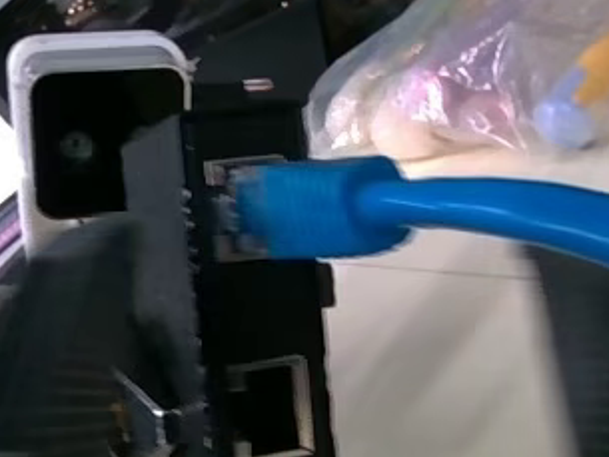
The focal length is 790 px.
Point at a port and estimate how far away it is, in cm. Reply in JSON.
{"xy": [270, 404], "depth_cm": 12.8}
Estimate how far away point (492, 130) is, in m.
0.493
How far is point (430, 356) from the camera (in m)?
0.389
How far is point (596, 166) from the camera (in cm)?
41.4
